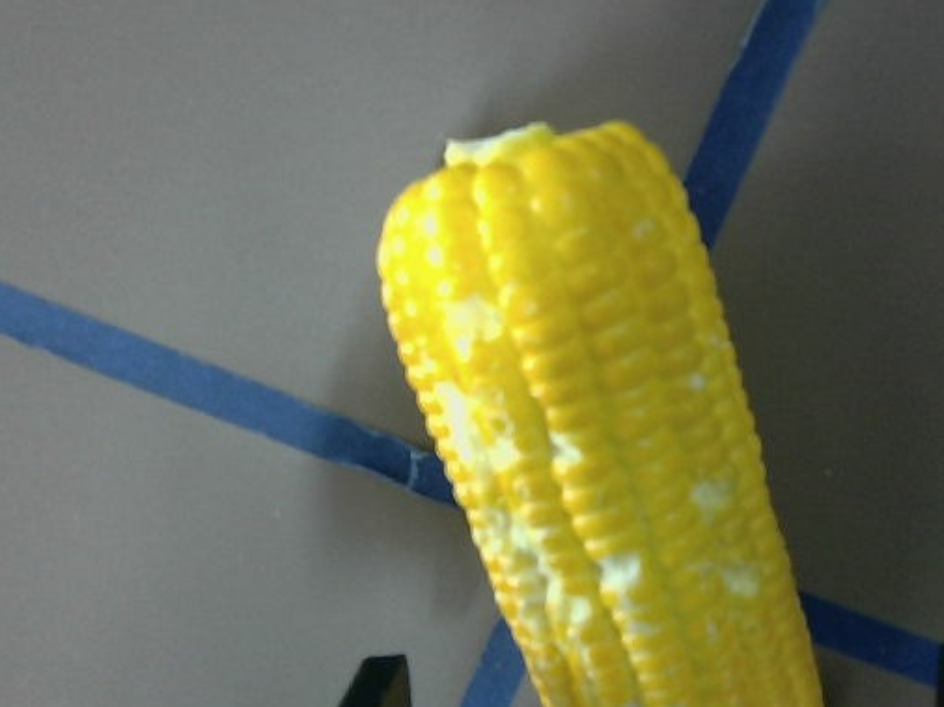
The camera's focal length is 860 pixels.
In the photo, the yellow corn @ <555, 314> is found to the left of the gripper.
